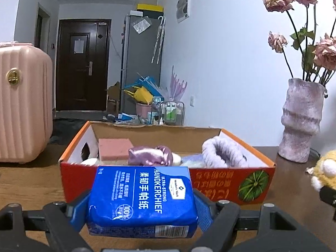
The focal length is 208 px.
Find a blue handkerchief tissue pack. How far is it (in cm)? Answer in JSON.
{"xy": [142, 199], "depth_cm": 12.6}
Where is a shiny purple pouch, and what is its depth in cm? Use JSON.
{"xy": [150, 155], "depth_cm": 32.0}
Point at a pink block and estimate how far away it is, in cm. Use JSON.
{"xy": [114, 148], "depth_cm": 42.0}
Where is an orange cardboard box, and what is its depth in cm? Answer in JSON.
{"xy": [221, 183], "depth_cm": 27.9}
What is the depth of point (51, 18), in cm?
326.3
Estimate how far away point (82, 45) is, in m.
4.102
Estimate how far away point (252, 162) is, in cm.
34.8
